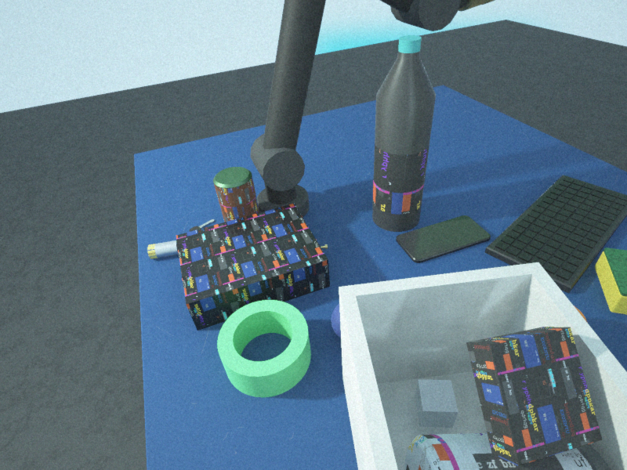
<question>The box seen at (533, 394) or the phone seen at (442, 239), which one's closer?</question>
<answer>the box</answer>
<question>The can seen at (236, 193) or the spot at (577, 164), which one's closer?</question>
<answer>the can seen at (236, 193)</answer>
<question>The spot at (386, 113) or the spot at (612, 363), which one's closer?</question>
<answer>the spot at (612, 363)</answer>
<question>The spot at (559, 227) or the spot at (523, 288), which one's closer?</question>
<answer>the spot at (523, 288)</answer>
